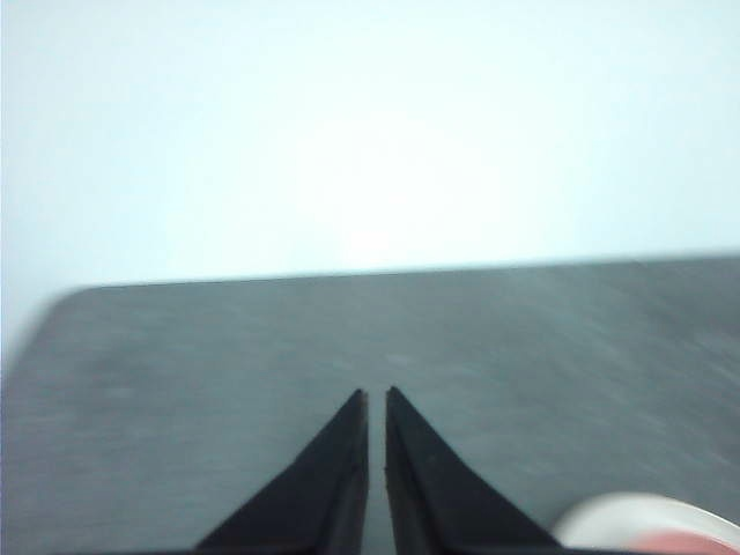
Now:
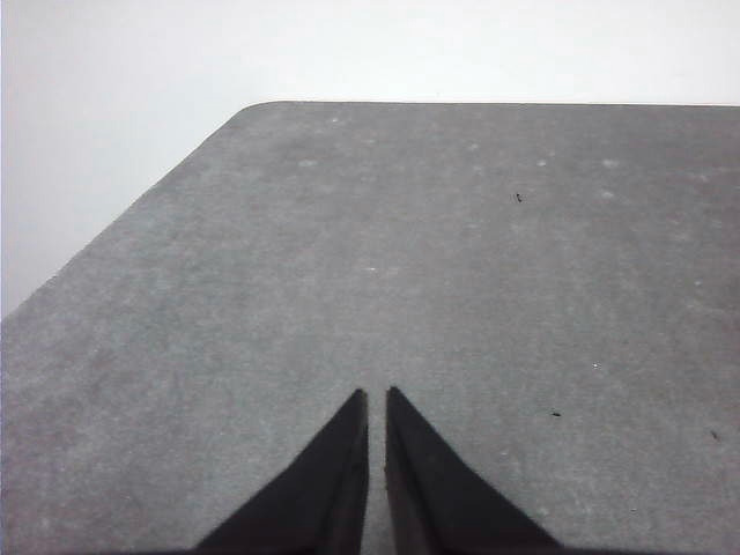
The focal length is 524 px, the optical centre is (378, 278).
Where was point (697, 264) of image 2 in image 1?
hidden
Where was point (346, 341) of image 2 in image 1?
out of view
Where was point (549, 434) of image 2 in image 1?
out of view
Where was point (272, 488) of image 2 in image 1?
on the gripper
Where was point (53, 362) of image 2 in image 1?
out of view
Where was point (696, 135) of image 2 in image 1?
[462, 313]
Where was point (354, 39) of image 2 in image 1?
[158, 233]
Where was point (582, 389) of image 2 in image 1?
out of view
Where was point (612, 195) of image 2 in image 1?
hidden
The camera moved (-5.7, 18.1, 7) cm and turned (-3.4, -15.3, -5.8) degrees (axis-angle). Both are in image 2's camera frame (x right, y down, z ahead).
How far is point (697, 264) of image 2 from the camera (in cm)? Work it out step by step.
In image 1: hidden, so can't triangulate
Depth by eye ≈ 37.0 cm
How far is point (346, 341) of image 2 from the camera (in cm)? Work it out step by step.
In image 1: out of view, so can't triangulate
Depth by eye ≈ 31.2 cm
